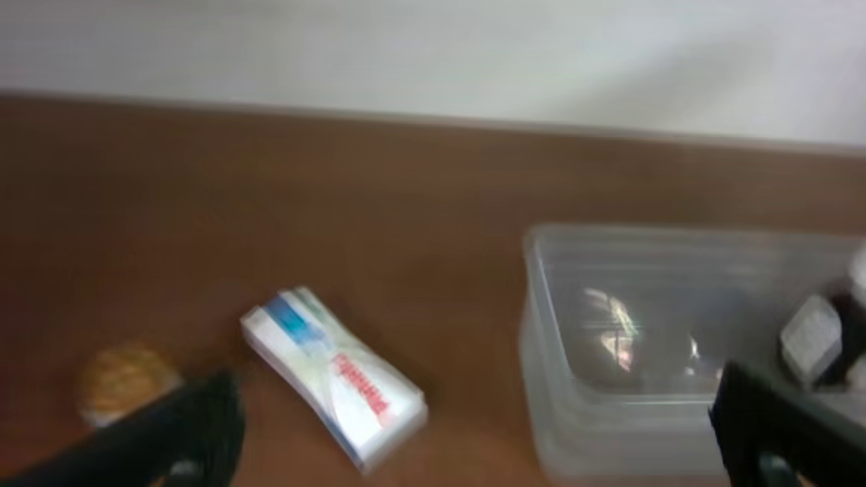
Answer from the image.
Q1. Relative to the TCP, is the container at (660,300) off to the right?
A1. yes

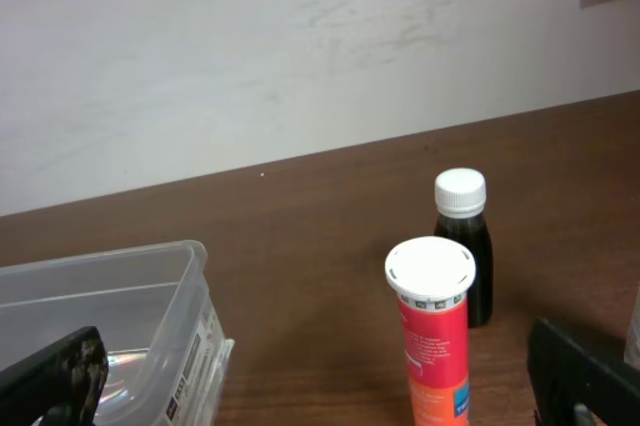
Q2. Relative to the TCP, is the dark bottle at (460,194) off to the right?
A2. yes

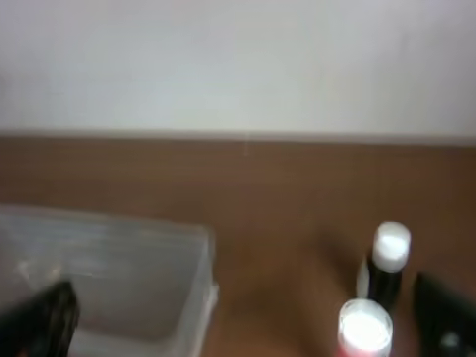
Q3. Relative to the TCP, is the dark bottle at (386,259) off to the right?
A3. yes

